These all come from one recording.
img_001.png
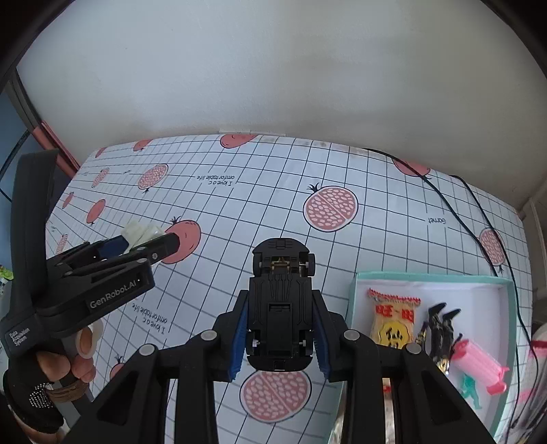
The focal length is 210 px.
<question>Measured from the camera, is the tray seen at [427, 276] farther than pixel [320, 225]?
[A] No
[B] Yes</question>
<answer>A</answer>
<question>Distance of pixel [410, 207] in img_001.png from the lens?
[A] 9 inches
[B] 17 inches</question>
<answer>A</answer>
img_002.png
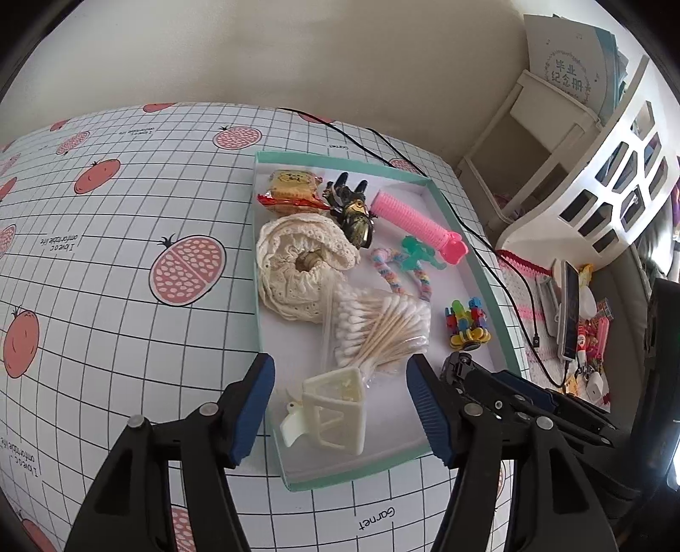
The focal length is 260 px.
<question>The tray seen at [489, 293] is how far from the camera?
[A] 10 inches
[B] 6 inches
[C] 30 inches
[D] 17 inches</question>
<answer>A</answer>
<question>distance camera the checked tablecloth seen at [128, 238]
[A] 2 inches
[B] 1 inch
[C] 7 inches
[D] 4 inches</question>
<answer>C</answer>
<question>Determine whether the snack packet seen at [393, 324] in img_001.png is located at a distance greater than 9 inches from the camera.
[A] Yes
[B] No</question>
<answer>B</answer>
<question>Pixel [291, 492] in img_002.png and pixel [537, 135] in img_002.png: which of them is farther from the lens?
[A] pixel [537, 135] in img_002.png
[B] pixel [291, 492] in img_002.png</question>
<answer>A</answer>
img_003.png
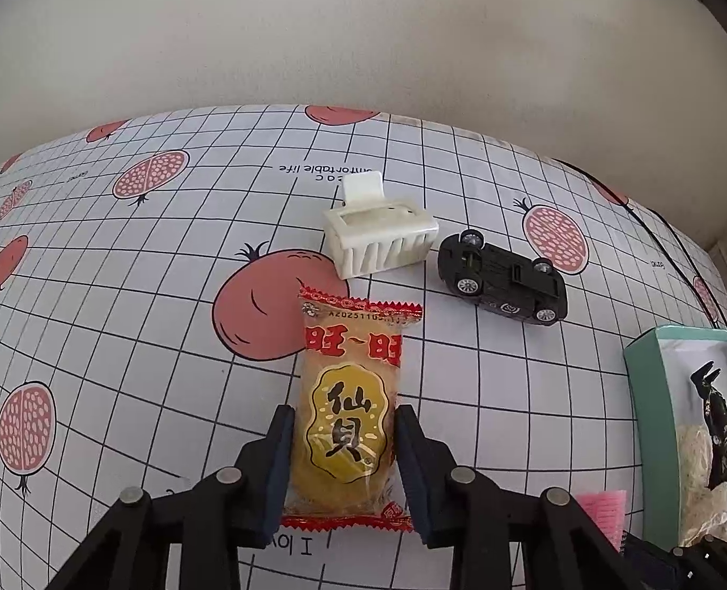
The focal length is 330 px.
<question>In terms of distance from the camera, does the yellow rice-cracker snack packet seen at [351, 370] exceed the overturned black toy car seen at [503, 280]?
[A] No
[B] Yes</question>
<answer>A</answer>
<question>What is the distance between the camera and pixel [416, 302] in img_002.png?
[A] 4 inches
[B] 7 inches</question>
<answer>B</answer>
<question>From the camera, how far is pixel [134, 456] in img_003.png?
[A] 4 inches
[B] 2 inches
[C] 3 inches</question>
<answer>A</answer>
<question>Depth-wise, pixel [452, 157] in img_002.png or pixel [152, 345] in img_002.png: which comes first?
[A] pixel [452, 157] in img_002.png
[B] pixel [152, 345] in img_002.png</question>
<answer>B</answer>
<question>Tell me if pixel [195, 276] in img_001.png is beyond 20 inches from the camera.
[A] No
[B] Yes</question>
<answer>A</answer>
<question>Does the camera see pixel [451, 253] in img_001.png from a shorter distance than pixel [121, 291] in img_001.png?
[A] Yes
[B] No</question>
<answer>B</answer>
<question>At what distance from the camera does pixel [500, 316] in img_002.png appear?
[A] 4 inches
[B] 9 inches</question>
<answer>B</answer>
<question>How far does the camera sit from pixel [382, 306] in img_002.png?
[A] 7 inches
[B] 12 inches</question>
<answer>A</answer>
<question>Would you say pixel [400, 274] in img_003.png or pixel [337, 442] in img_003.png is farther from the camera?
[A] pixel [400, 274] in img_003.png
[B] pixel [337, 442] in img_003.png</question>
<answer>A</answer>
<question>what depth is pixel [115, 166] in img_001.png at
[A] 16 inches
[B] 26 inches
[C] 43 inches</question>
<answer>A</answer>
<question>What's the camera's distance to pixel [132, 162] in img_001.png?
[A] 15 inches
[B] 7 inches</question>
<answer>A</answer>
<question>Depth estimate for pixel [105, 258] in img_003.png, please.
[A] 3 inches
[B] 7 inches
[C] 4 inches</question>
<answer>B</answer>
